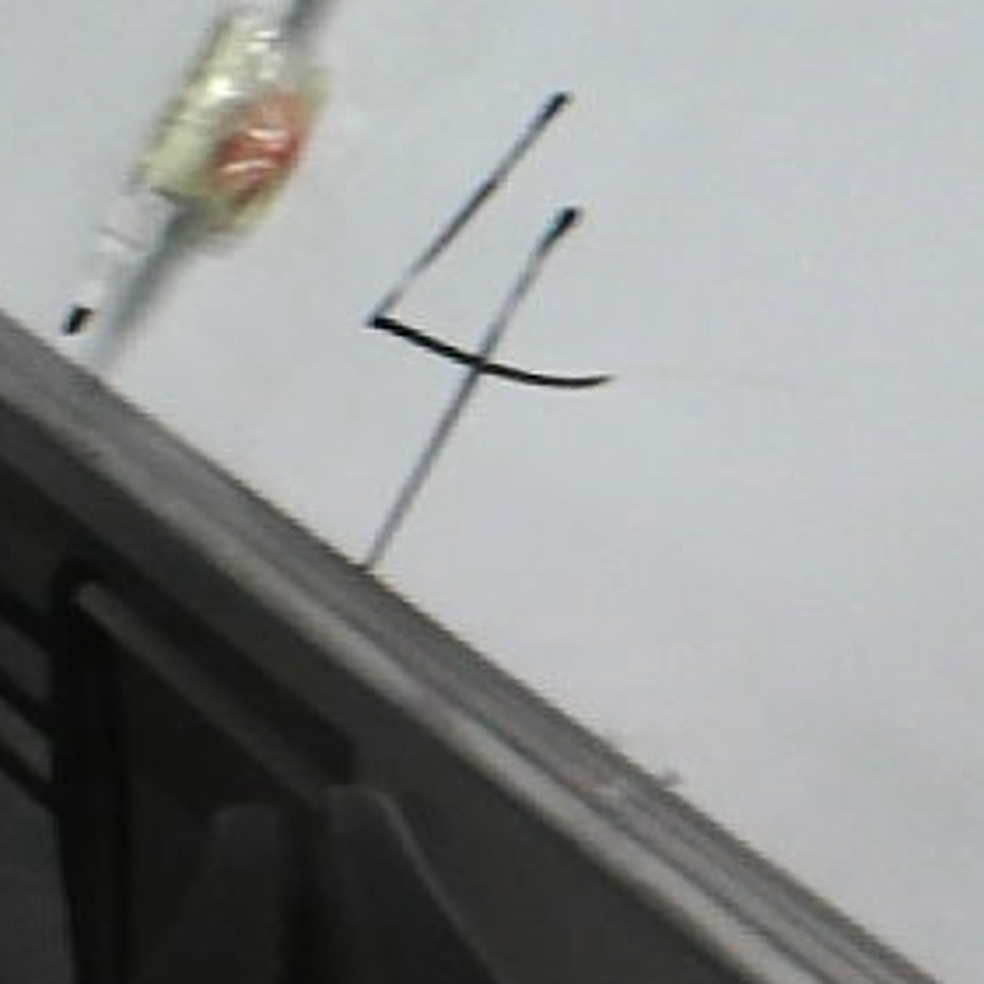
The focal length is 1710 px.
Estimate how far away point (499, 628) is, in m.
0.335
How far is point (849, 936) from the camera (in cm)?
28.1
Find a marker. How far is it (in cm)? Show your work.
Pixel: (225, 145)
Endpoints: (182, 76), (302, 140)
Size in pixels = sqrt((302 - 182)^2 + (140 - 76)^2) = 136 px
True size ≈ 3.2 cm
Distance from the camera = focal length * true size / size in pixels = 1710 * 3.2 / 136 = 40.2 cm
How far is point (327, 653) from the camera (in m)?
0.349
